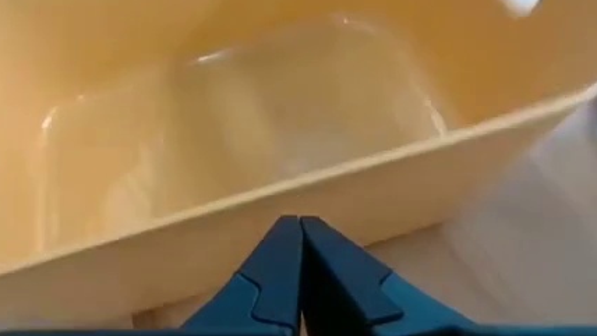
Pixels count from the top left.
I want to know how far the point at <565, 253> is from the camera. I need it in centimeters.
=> roughly 22.7 cm
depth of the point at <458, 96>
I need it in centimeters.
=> roughly 24.8 cm
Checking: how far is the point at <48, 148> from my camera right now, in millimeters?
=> roughly 273 mm
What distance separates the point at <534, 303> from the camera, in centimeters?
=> roughly 21.7 cm
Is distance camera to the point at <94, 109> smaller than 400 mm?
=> yes
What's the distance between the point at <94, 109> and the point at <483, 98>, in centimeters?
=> roughly 23.3 cm
